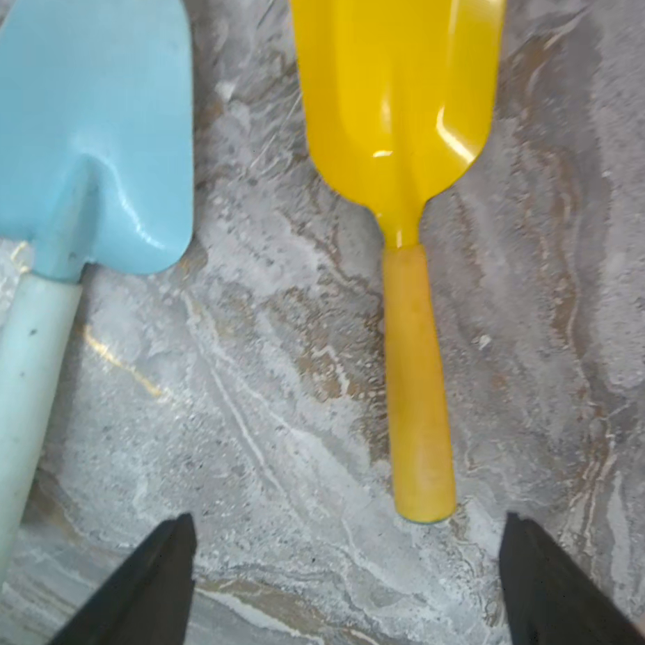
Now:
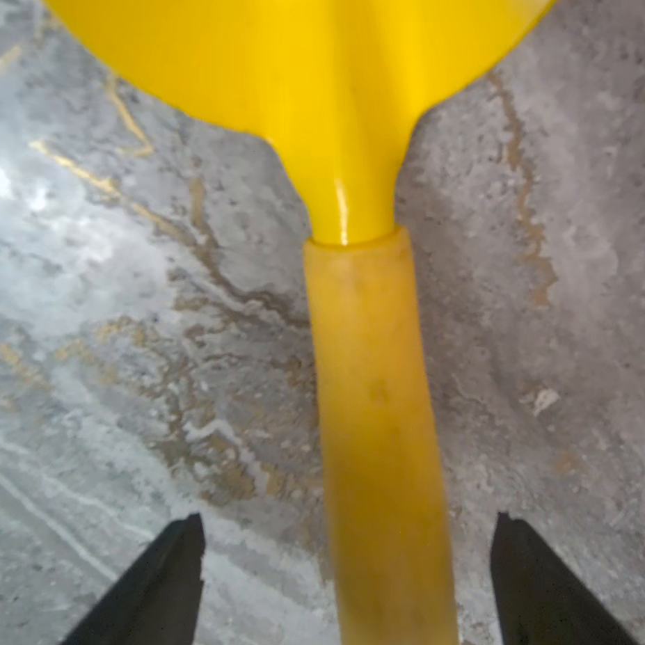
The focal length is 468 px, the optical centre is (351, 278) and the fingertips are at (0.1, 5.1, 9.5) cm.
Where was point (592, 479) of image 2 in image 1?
[513, 393]
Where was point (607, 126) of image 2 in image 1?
[497, 207]
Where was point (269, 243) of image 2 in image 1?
[361, 253]
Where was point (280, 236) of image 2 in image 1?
[366, 250]
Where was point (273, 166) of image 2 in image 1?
[368, 219]
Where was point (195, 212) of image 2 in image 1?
[333, 238]
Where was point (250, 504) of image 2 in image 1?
[337, 402]
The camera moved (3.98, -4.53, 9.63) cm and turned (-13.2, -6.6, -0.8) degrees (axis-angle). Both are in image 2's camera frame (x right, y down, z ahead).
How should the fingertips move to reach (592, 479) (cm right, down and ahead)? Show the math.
Same point in image 1: (513, 393)
Lens distortion: small
Without the rotation = (513, 393) rotated by (13.2, 6.6, 0.8) degrees = (569, 288)
Shift in y = 288 - 479 = -191 px
Pixels from centre = 288 - 278 = 10 px
Depth = (focal length · move down - pixels from centre · move ahead) / shift = (468 · (-4.53) - 10 · 9.63) / (-191) = (-2120.04 - 96.3) / (-191) = -2216.34 / (-191) = 11.6 cm
Right of the camera ≈ 6.0 cm
Down from the camera ≈ 4.7 cm
From the fingertips = (right, down, depth) - fingertips = (6.0, 4.7, 11.6) - (0.1, 5.1, 9.5) = (5.9, -0.4, 2.1) cm
Would the fingertips close on that exact spot? no
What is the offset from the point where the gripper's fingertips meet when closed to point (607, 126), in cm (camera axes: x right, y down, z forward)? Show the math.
Same point in image 1: (497, 207)
Lens distortion: small
Without the rotation = (497, 207) rotated by (13.2, 6.6, 0.8) degrees = (573, 87)
Shift in y = 87 - 126 = -39 px
Pixels from centre = 87 - 278 = -191 px
Depth = (focal length · move down - pixels from centre · move ahead) / shift = (468 · (-4.53) - (-191) · 9.63) / (-39) = (-2120.04 - (-1839.33)) / (-39) = -280.71 / (-39) = 7.2 cm
Right of the camera = (x - centre x) · depth / focal length = (607 - 351) · 7.2 / 468 = 3.9 cm
Down from the camera = (y - centre y) · depth / focal length = (126 - 278) · 7.2 / 468 = -2.3 cm
From the fingertips = (right, down, depth) - fingertips = (3.9, -2.3, 7.2) - (0.1, 5.1, 9.5) = (3.8, -7.4, -2.3) cm
Would the fingertips close on that exact spot? no
